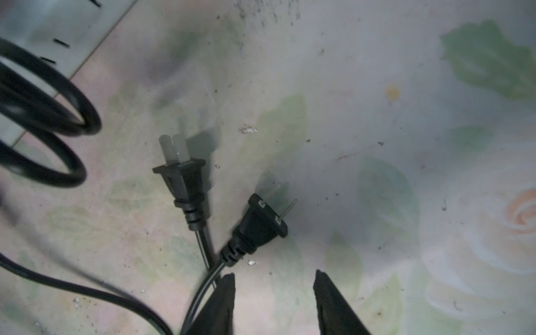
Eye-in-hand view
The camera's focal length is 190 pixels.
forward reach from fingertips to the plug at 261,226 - 0.8 in
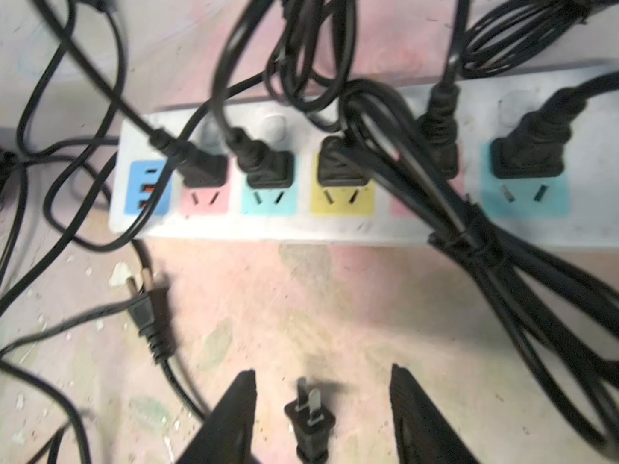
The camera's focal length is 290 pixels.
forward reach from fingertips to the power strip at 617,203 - 2.1 in
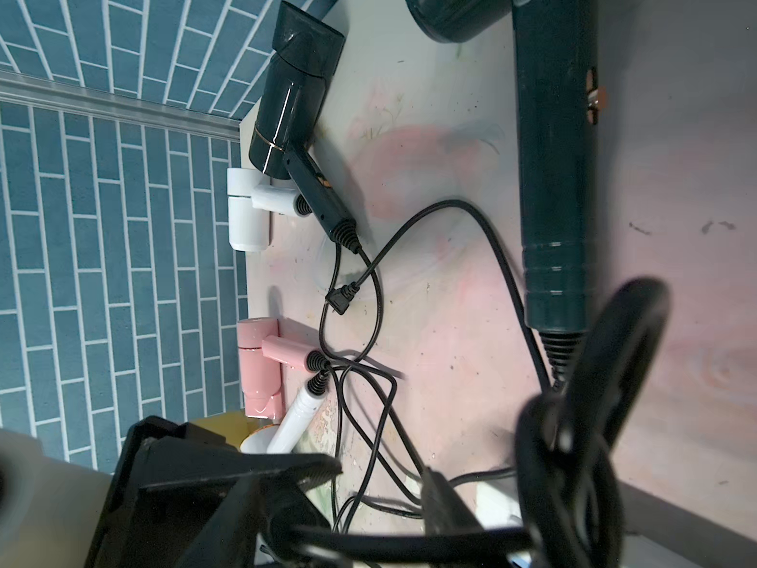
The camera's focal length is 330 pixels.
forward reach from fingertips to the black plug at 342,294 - 10.1 in
